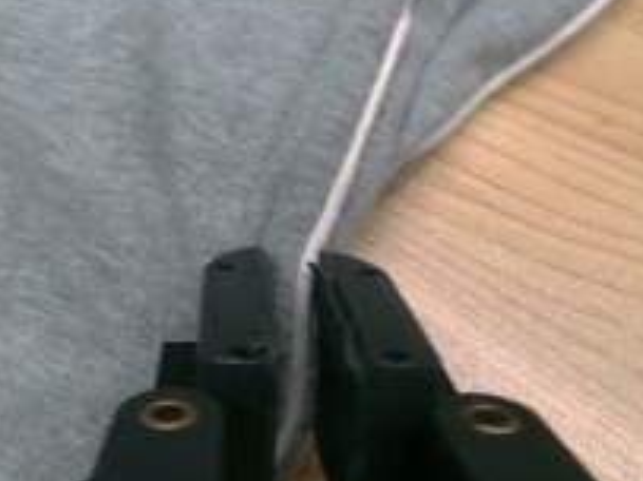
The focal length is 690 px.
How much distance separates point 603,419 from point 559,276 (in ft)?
0.09

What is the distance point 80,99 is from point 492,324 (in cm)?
8.3

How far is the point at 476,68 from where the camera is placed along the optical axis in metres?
0.14

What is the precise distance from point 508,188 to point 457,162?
0.036 ft

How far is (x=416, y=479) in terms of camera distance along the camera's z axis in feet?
0.25

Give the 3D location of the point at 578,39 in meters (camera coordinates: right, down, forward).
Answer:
(0.054, -0.043, 0.159)

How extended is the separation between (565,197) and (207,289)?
83 millimetres

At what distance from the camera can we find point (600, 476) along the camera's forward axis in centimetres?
11.8

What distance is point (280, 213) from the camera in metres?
0.11

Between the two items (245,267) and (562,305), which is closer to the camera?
(245,267)

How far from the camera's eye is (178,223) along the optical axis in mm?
106

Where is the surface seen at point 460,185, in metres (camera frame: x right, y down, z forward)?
(0.027, -0.011, 0.141)

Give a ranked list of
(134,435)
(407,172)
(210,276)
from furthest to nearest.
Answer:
1. (407,172)
2. (210,276)
3. (134,435)

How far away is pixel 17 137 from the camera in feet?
0.36

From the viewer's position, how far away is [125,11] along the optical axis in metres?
0.13

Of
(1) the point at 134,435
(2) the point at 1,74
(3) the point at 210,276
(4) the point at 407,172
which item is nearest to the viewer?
(1) the point at 134,435

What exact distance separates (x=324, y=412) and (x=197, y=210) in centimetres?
3.9

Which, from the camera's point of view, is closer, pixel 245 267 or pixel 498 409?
pixel 498 409

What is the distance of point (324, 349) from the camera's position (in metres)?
0.09

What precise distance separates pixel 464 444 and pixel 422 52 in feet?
0.28

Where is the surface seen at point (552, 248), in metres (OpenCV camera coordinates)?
(0.043, 0.002, 0.137)

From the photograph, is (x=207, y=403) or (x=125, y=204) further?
(x=125, y=204)

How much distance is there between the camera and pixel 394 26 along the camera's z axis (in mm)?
134
